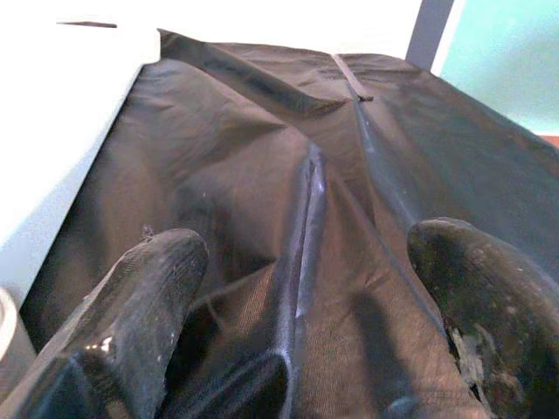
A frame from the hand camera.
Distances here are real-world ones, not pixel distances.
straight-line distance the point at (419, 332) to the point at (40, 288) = 13.6 cm
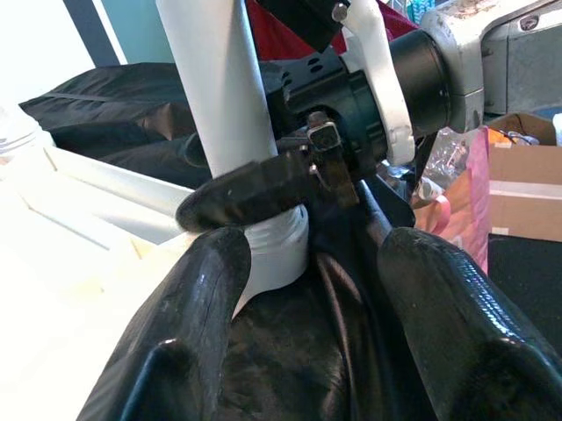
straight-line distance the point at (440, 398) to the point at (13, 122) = 35.9 cm
